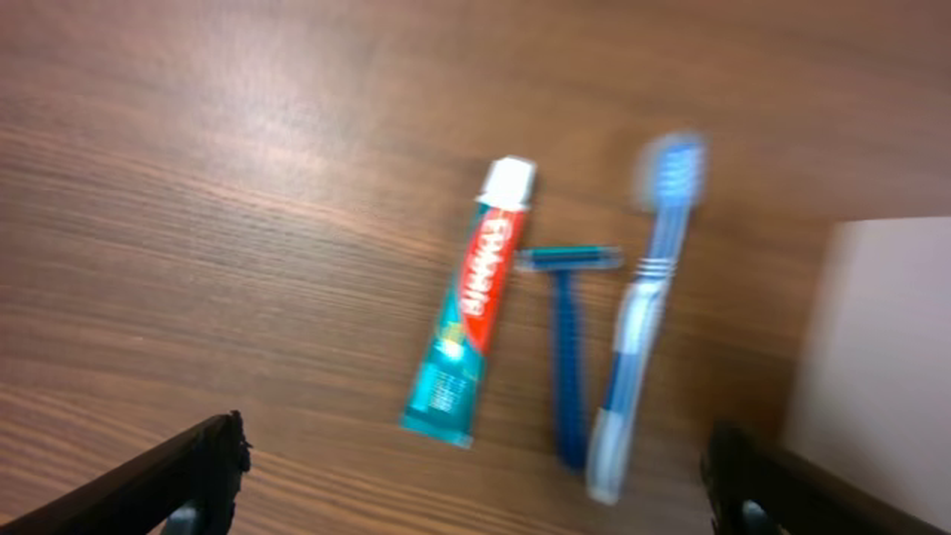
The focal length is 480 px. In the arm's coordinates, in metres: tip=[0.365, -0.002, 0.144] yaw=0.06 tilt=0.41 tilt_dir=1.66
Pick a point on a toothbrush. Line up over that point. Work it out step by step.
Toothbrush: at (672, 164)
Spot straight below the gripper: (479, 324)
Offset right in the image ≈ 0.092 m
Offset up in the image ≈ 0.078 m
Image right, in the arm's axes = (cos(yaw), sin(yaw)) = (cos(0.06), sin(0.06)) = (0.998, 0.060)
Image up, in the arm's axes = (-sin(yaw), cos(yaw)) = (-0.060, 0.998)
Move = offset right · image right + offset up · image up = 0.092 · (0.998, 0.060) + 0.078 · (-0.060, 0.998) = (0.087, 0.083) m
Target = tip + move = (0.365, -0.002) + (0.087, 0.083) = (0.452, 0.081) m
Distance to move = √(0.087² + 0.083²) = 0.120 m
Lined up before moving (within 0.02 m)? 0.120 ≥ 0.02, so no
